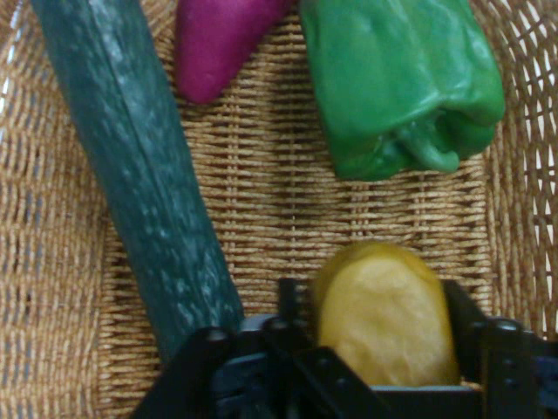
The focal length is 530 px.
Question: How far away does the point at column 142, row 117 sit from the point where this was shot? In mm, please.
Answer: 191mm

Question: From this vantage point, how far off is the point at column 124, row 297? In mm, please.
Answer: 247mm

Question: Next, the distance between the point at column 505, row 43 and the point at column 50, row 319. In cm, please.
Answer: 23.6cm

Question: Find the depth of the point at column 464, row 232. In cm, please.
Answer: 23.0cm

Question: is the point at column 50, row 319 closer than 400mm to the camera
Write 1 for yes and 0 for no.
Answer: 1

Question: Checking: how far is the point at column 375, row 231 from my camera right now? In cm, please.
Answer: 23.7cm

